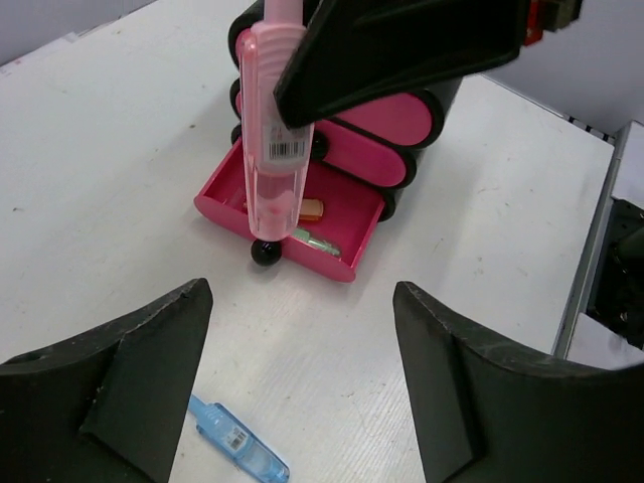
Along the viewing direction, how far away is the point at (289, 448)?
The camera is 32.8 cm from the point at (289, 448).

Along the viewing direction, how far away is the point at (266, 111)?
The camera is 12.8 cm from the point at (266, 111).

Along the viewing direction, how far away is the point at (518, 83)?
The camera is 66.7 cm from the point at (518, 83).

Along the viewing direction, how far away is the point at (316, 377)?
The camera is 35.9 cm from the point at (316, 377).

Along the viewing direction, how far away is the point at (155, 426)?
The camera is 10.3 cm from the point at (155, 426).

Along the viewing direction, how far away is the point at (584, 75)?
The camera is 61.6 cm from the point at (584, 75).

